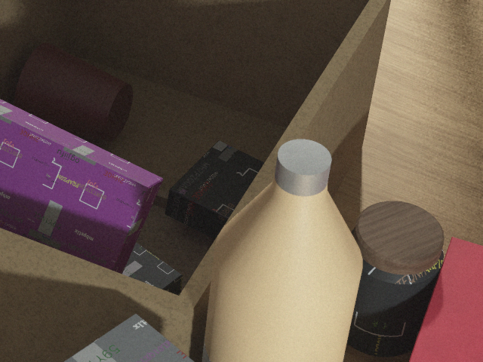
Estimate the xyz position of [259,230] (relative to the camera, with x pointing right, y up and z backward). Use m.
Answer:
(0.010, -0.028, -0.807)

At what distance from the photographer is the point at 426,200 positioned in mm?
1235

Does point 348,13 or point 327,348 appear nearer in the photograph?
point 327,348

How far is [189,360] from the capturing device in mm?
848

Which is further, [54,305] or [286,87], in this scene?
[286,87]

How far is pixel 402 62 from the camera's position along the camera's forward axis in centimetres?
137.7

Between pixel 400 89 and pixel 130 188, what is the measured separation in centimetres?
45.0

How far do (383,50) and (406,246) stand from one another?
393 mm

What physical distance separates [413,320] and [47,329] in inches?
11.21

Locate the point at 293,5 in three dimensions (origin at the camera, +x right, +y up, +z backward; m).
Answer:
(0.044, 0.147, -1.199)

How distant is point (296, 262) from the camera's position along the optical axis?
0.803 metres

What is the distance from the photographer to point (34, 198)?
3.222 ft

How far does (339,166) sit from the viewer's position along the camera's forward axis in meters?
1.203

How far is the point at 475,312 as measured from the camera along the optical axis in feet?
3.360

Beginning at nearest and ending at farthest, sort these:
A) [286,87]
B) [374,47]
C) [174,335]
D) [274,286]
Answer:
[274,286], [174,335], [374,47], [286,87]

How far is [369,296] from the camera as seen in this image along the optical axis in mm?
1054

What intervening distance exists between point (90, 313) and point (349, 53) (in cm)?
31.1
